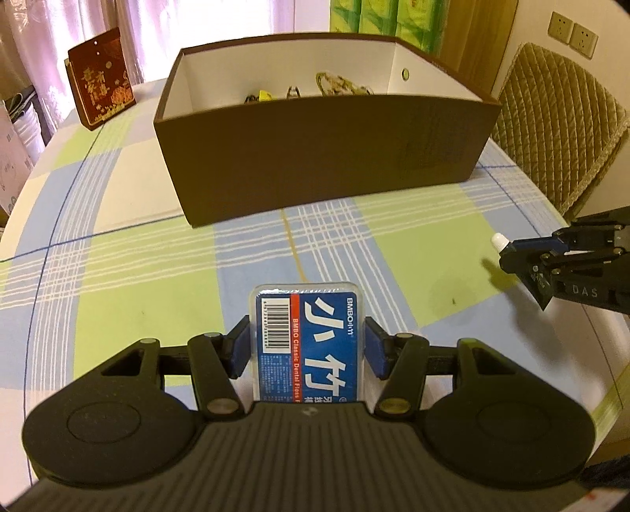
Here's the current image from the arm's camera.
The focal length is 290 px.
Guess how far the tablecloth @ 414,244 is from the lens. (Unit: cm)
approx. 26.9 centimetres
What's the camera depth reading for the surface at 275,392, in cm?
approx. 12.3 centimetres
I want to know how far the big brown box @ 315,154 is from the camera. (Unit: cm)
approx. 24.4 centimetres
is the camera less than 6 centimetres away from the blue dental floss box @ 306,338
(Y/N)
N
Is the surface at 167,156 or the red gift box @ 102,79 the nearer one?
the surface at 167,156
